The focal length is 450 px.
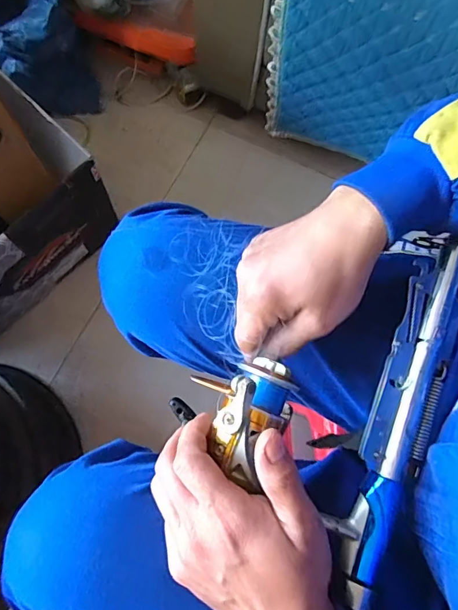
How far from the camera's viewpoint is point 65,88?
3.019 feet

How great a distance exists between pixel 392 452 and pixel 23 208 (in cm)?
59.4

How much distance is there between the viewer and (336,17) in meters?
0.592

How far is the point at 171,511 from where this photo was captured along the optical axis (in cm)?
27.9

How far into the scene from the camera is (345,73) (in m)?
0.662

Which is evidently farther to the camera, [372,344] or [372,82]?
[372,82]

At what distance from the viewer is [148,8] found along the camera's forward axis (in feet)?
2.592

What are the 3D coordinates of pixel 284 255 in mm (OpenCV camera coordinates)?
(36, -33, 299)

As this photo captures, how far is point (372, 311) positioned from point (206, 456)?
0.597 ft

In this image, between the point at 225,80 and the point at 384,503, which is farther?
the point at 225,80

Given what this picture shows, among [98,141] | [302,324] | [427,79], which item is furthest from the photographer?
[98,141]

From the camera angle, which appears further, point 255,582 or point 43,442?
point 43,442

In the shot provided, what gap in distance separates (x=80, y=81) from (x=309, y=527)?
1.002 meters

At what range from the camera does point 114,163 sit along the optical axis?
3.056 feet

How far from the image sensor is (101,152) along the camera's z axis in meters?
0.932

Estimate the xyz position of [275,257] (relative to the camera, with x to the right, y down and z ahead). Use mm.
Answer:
(30, -32, 302)

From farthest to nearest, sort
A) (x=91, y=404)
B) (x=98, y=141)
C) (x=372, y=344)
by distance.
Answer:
(x=98, y=141) > (x=91, y=404) > (x=372, y=344)

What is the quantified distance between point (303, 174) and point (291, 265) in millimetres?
717

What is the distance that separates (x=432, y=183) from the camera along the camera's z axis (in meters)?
0.294

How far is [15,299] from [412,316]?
0.659m

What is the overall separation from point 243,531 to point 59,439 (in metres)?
0.568

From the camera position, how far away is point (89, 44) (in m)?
0.947

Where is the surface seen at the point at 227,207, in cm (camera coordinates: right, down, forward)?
(-0.5, -21.4, 97.3)
